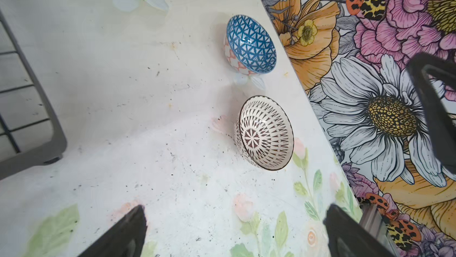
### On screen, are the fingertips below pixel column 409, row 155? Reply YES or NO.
YES

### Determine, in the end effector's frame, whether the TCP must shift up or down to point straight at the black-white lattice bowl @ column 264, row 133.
down

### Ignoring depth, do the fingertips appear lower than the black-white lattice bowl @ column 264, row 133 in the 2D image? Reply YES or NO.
YES

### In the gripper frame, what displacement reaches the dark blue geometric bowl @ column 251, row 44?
right: 29 millimetres; up: 32 millimetres; forward: 358 millimetres

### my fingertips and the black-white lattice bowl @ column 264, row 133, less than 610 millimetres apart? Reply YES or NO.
YES

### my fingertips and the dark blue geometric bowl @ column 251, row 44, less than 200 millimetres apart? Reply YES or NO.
NO

